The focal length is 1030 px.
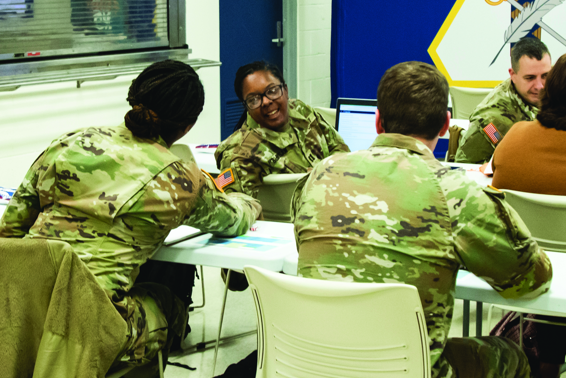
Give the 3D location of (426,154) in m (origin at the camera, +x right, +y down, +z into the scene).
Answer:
(0.32, -0.08, 2.29)

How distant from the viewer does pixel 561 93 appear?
311 centimetres

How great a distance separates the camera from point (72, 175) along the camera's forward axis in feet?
8.35

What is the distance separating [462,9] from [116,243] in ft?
16.1

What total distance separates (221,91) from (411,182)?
16.8 ft

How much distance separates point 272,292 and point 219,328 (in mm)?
1379

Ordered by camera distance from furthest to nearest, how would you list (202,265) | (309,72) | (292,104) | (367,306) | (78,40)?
(309,72) > (78,40) > (292,104) > (202,265) > (367,306)

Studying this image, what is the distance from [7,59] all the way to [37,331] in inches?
141

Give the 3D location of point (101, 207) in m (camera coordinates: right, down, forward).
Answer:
(-0.45, 0.04, 2.53)

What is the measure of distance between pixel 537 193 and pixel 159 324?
1.22m

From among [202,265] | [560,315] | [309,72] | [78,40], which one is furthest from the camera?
[309,72]

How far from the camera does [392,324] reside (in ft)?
6.74

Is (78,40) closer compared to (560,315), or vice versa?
(560,315)

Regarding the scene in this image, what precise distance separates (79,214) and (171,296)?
382 millimetres

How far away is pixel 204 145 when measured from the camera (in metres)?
4.83

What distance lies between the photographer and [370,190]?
86.7 inches

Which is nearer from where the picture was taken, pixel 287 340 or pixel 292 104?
pixel 287 340

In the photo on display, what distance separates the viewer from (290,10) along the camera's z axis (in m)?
7.85

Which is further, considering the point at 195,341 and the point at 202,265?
the point at 195,341

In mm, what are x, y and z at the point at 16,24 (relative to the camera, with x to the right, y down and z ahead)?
(-1476, -911, 5616)

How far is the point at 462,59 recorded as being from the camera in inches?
277

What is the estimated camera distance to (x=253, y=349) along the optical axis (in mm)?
3864

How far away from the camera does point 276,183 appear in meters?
3.63
